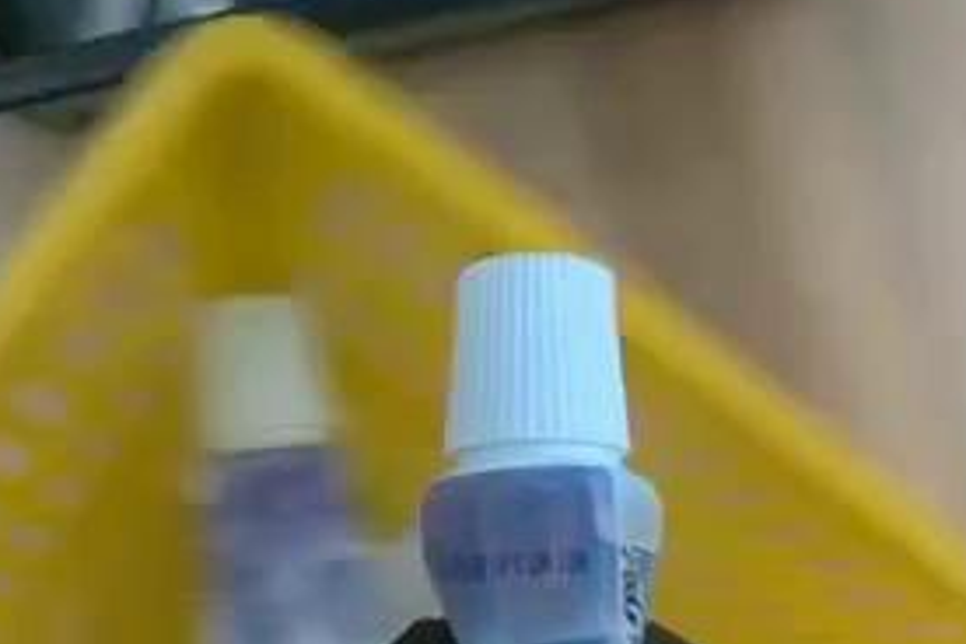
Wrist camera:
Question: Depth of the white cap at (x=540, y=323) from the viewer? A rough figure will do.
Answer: It's about 10 centimetres away.

